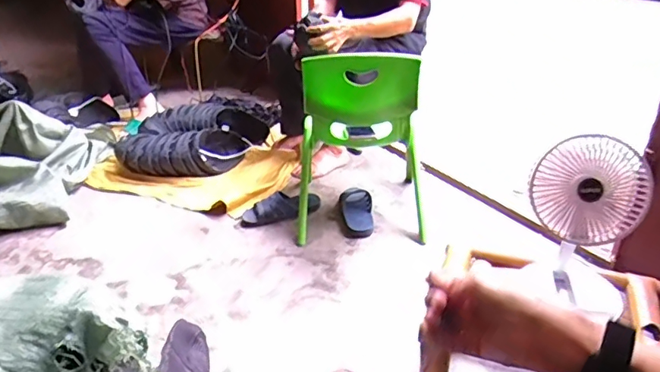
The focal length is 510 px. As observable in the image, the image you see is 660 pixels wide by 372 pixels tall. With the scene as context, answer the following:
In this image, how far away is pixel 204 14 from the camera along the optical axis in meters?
2.303

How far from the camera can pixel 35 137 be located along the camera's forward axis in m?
1.684

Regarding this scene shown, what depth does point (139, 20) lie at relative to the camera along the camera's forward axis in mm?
2120

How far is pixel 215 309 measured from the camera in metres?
1.220

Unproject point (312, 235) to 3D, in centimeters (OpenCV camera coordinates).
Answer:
(-5.2, 14.5, 148.8)

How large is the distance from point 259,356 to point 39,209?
90.0 cm

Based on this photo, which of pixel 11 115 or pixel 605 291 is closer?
pixel 605 291

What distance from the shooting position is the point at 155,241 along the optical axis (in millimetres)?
1499

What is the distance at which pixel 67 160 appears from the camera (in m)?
1.756

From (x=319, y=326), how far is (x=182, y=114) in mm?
1124

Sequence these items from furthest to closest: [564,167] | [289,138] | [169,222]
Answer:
[289,138], [169,222], [564,167]

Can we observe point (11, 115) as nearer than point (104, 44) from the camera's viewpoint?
Yes

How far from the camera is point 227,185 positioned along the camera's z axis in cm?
176.2

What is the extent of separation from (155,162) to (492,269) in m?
1.254

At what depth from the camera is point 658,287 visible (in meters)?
0.886

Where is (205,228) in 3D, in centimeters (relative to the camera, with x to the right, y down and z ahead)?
(-37.8, 13.0, 154.0)

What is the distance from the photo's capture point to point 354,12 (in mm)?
1928

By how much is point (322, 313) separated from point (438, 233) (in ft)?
1.345

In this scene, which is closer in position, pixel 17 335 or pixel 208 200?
pixel 17 335

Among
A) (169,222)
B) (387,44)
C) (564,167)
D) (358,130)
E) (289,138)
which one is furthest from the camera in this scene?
(289,138)

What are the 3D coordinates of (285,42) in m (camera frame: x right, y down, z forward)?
(-0.148, -0.476, 1.693)

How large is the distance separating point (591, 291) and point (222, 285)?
2.783ft

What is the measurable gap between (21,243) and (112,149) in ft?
1.568
